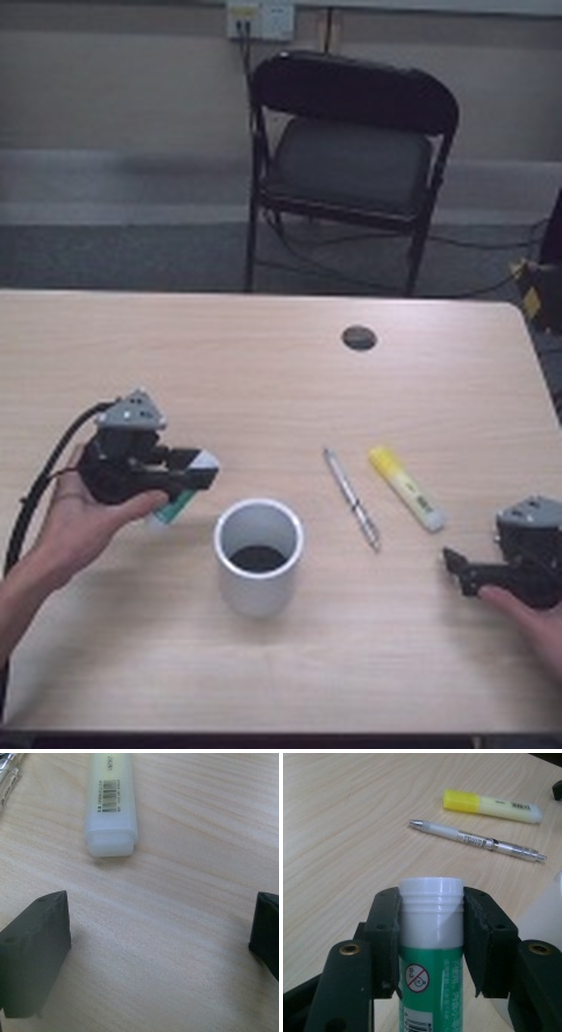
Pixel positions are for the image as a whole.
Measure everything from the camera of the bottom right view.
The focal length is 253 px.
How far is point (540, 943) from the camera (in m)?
0.07
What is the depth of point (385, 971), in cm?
7.6
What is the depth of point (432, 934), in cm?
8.9
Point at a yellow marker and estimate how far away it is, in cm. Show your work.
Location: (491, 804)
Edge pixels: (442, 798), (541, 814)
Size in the image = √((541 − 442)² + (814 − 798)²) = 100 px
True size ≈ 12.0 cm
Depth = focal length × true size ÷ size in the image = 253 × 12.0 ÷ 100 = 30.4 cm
